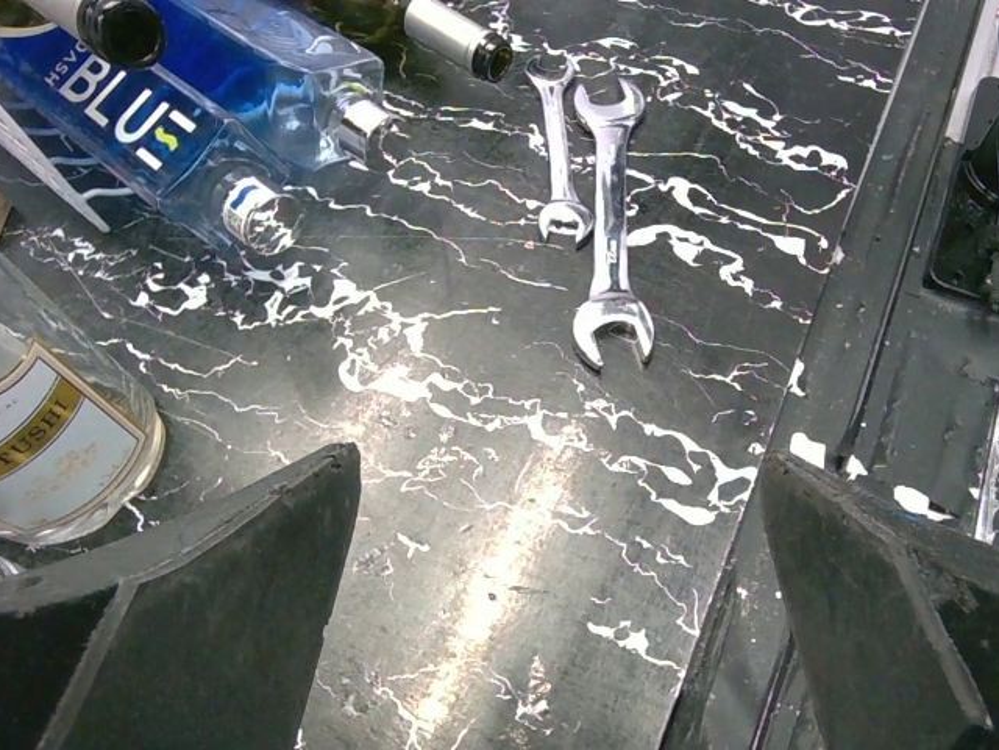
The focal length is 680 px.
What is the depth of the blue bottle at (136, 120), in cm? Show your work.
Physical span ≈ 5.8 cm
Edges: (102, 163), (173, 76)
Span in the image = √((173 - 102)² + (163 - 76)²) = 112 px
Distance from the camera = focal length × physical span / span in the image = 680 × 5.8 / 112 = 35.2 cm
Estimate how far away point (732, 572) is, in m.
0.303
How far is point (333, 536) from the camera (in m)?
0.134
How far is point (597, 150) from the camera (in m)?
0.433
